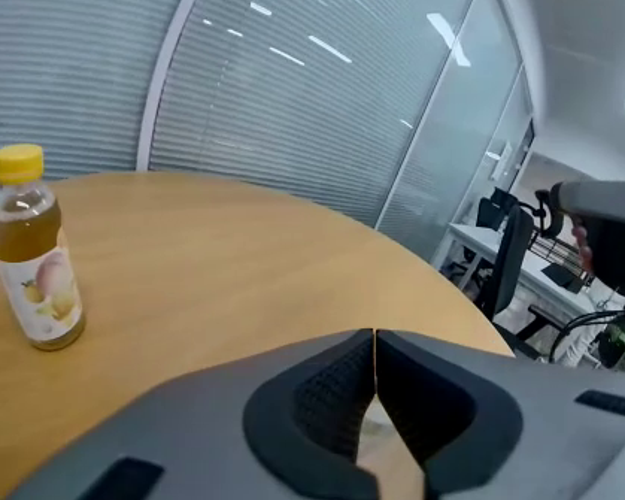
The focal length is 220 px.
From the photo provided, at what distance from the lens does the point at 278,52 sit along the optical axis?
56.4 centimetres

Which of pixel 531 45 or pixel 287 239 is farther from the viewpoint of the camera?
pixel 531 45

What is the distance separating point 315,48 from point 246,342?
0.835 metres

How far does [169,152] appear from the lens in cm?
61.1

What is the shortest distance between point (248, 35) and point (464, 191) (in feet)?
6.506

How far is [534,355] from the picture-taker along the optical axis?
2.038ft

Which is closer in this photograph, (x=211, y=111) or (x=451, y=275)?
(x=211, y=111)

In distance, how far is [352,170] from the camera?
0.974m

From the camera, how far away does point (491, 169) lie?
1.785 m

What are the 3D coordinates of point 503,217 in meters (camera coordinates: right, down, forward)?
(1.831, -0.285, 1.670)

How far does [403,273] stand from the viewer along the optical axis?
50.9 cm

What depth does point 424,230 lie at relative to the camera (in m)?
1.652

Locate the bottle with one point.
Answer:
(33, 257)

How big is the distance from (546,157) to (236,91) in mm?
4358

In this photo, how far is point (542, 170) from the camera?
238.6 centimetres

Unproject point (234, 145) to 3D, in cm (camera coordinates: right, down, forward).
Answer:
(-26.1, -32.5, 69.3)

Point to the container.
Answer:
(381,418)

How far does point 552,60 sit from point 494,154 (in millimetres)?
1850

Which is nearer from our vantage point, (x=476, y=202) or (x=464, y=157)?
(x=464, y=157)
